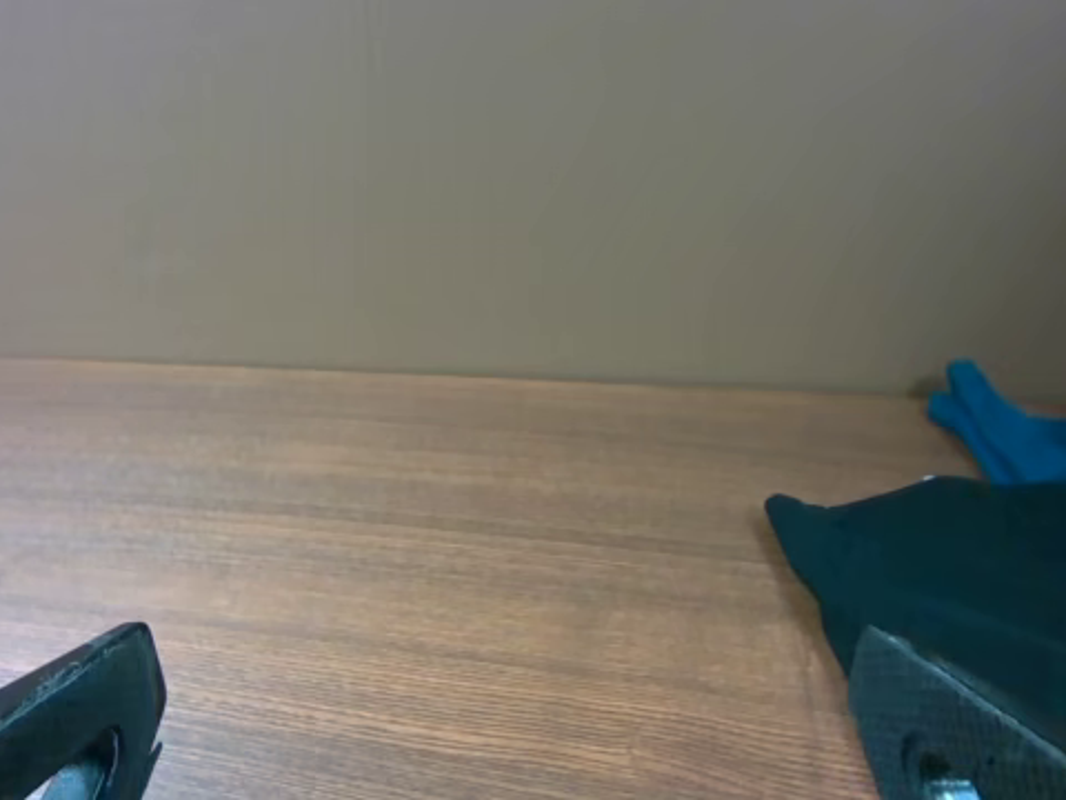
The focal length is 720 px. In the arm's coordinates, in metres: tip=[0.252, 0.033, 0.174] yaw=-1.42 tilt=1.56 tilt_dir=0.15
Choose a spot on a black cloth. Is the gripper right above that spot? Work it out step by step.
Black cloth: at (1058, 581)
Spot straight below the gripper: below the image
Gap right in the image ≈ 0.265 m
Gap up in the image ≈ 0.218 m
Image right, in the arm's axes = (cos(yaw), sin(yaw)) = (cos(-1.42), sin(-1.42)) = (0.150, -0.989)
Image up, in the arm's axes = (-sin(yaw), cos(yaw)) = (0.989, 0.150)
Move = gap right · image right + gap up · image up = 0.265 · (0.150, -0.989) + 0.218 · (0.989, 0.150) = (0.255, -0.229) m
New position = tip + move = (0.252, 0.033) + (0.255, -0.229) = (0.507, -0.196) m
Distance to move = √(0.255² + (-0.229)²) = 0.343 m
Lined up (within 0.02 m)? 0.343 ≥ 0.02, so no
